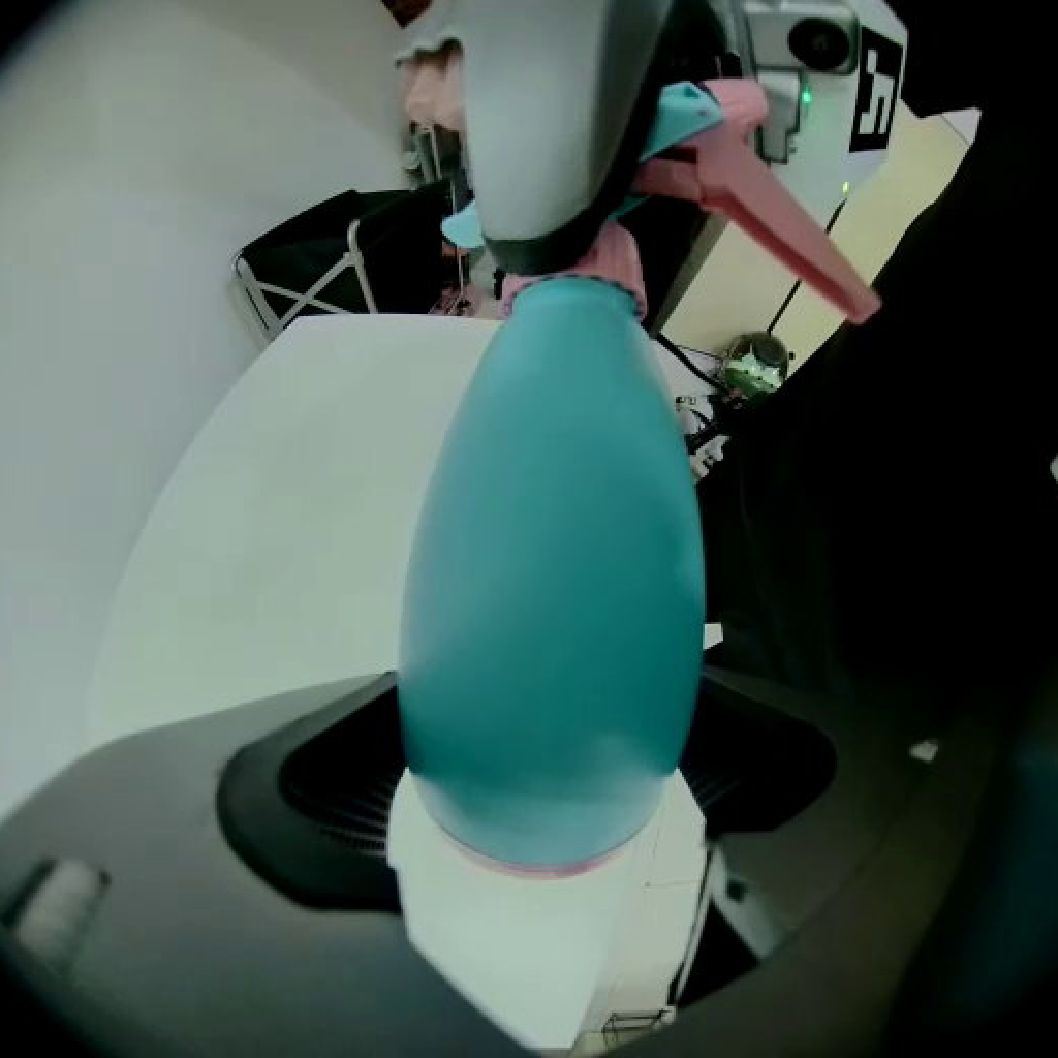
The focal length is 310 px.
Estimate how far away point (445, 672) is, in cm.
6.8
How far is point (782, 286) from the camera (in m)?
1.123
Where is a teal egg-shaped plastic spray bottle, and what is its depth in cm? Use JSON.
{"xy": [552, 596], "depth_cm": 6.6}
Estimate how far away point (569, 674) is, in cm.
6.4
